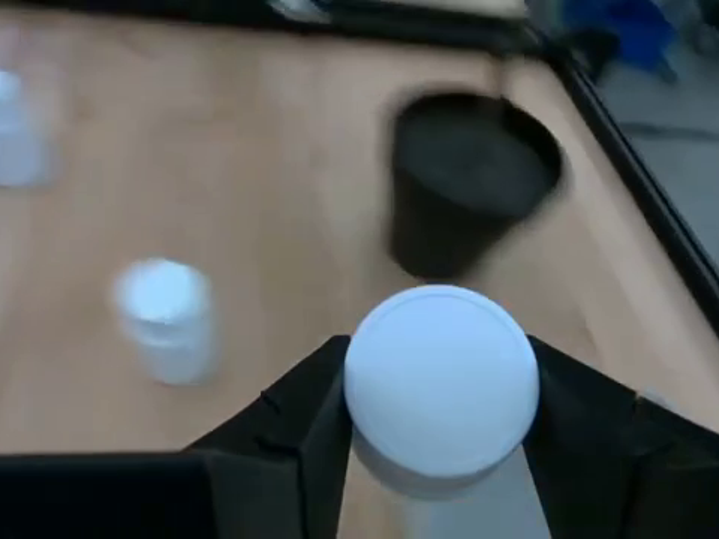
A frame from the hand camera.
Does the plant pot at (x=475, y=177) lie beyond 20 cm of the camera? Yes.
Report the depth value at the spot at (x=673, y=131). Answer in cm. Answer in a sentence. In this image, the depth of the spot at (x=673, y=131) is roughly 197.8 cm.
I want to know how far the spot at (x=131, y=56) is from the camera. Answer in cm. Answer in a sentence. Looking through the camera, the spot at (x=131, y=56) is about 43.6 cm away.
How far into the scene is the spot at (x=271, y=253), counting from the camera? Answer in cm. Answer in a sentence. From where the picture was taken, the spot at (x=271, y=253) is about 33.8 cm away.
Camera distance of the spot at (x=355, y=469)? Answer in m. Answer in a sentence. The z-distance from the camera to the spot at (x=355, y=469) is 0.265 m.
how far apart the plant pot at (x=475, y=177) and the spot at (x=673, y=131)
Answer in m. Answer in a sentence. The 3D distance between the plant pot at (x=475, y=177) and the spot at (x=673, y=131) comes to 2.168 m.
